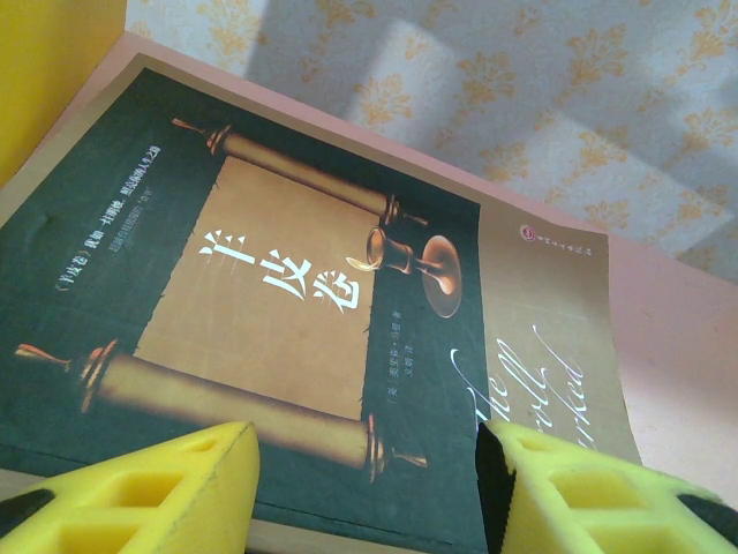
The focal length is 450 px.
The scene depth at the wallpaper at <519, 92> is 16.1 inches.
The z-distance from the camera to point <415, 426> is 5.4 inches.
Comparing how far point <603, 88> and point <38, 171> are from the camera, the nearer is point <38, 171>.
